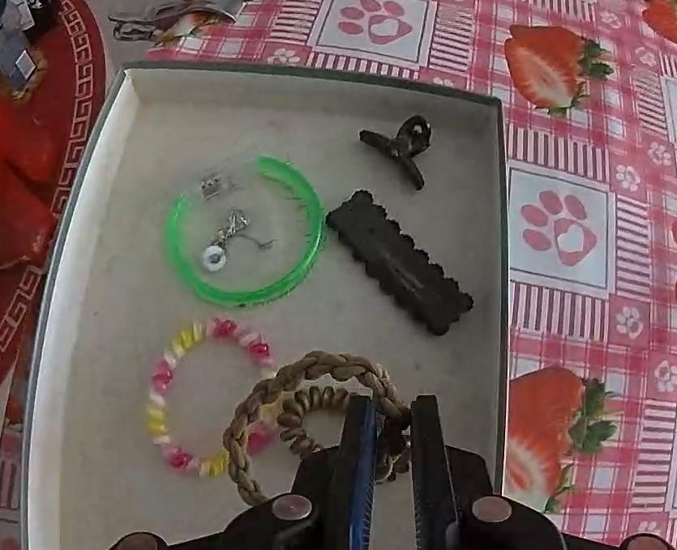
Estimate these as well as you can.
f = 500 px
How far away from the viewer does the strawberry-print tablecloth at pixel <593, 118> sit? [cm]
28.4 centimeters

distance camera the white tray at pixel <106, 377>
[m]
0.224 meters

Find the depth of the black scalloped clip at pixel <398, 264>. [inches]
9.5 inches

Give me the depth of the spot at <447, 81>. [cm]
28.7 centimeters

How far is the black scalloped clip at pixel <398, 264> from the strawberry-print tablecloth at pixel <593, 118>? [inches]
6.8 inches

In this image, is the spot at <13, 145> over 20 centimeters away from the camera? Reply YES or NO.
YES

